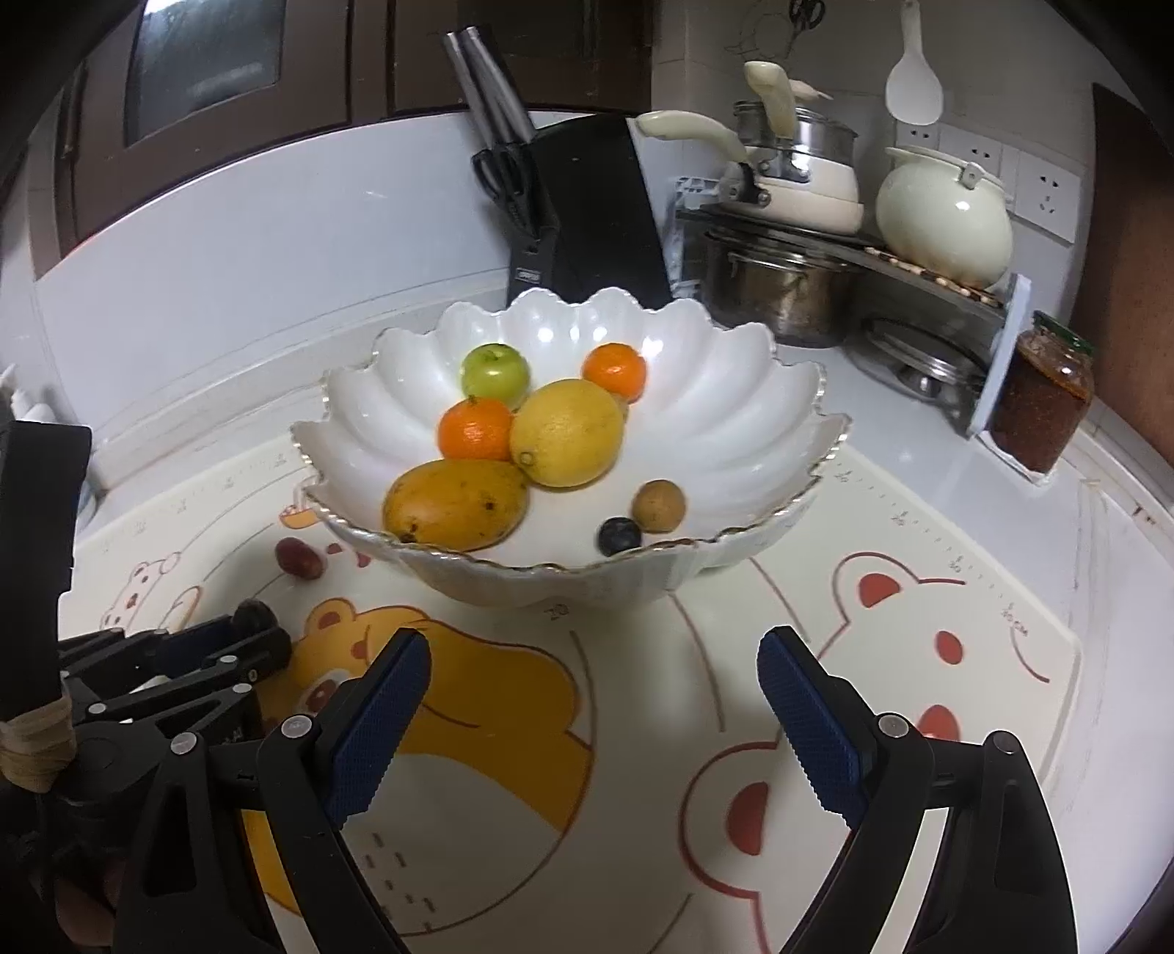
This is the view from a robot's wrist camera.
If the white scalloped bowl at <727, 422> were picked up and set down at the green apple at <491, 369>, which way would it have moved across the image: left or right? Left.
Relative to the green apple at <491, 369>, where is the lemon at <569, 428> along the camera's left/right, up/down and forward/back axes? Give it in centimeters. Right 5.4 centimetres / down 5.1 centimetres / back 6.4 centimetres.
Is the lemon at <569, 428> narrow enough to go between the gripper's fingers at their full opening of 10 centimetres? Yep.
